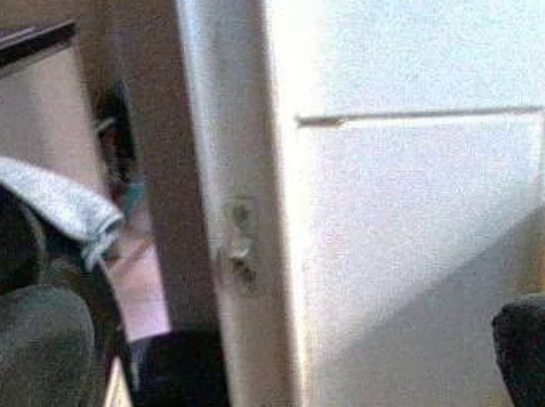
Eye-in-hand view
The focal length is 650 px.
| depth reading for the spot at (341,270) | 0.36 m. |
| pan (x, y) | Not visible. |
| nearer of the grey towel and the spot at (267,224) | The grey towel. |
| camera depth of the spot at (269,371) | 0.38 m. |
